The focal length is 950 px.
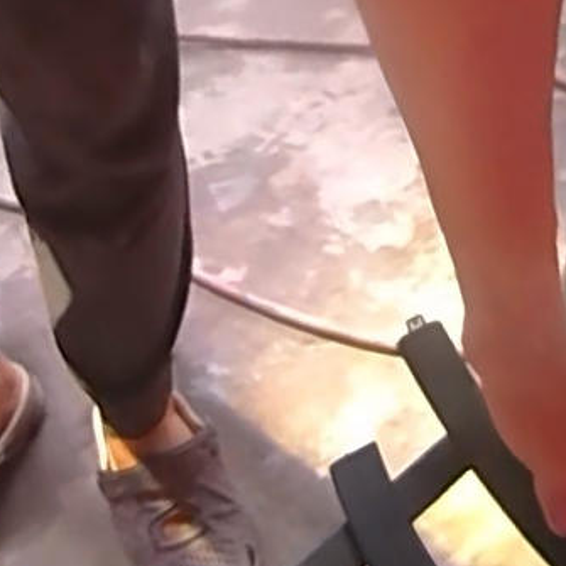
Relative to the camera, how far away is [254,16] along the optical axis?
127.6 cm

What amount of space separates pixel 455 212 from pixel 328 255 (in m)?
0.661

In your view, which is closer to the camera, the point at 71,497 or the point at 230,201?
the point at 71,497

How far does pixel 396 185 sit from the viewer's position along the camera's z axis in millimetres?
1126

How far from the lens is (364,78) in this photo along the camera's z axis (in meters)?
1.208

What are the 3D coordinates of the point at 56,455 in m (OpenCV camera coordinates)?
(-0.210, 0.162, 0.947)

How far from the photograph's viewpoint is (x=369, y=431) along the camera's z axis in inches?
37.05

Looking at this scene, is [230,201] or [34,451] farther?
[230,201]

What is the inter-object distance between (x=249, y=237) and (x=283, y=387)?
0.643 feet

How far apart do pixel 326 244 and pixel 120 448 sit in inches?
13.82

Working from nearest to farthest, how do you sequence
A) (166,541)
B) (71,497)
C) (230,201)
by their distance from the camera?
1. (166,541)
2. (71,497)
3. (230,201)

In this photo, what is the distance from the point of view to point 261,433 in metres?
0.939

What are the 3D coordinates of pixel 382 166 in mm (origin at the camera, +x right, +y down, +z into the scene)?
(122, -142, 1145)

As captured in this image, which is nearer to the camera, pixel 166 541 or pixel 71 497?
pixel 166 541

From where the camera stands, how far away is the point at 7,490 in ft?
3.046

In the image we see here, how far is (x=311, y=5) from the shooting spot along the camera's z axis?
4.259 ft

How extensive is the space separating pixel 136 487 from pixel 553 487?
474 mm

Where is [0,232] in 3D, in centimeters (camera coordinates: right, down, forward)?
(-30.2, -5.6, 108.3)

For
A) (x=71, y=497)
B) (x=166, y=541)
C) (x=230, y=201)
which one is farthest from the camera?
(x=230, y=201)

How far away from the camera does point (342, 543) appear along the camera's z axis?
516 mm

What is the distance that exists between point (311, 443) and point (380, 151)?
15.74 inches

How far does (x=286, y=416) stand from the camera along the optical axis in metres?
0.953

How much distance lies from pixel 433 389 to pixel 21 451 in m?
0.534
